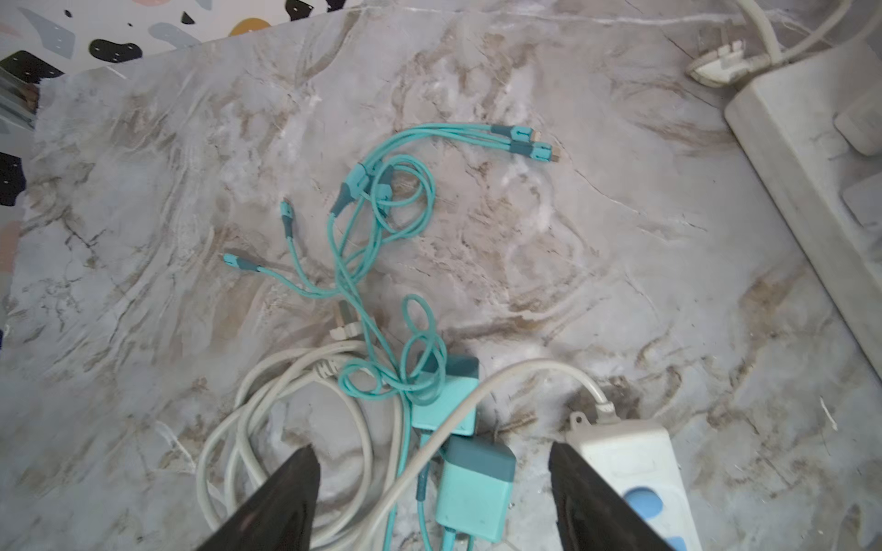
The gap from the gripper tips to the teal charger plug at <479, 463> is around 4.0 inches.
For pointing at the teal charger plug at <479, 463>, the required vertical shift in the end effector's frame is down.
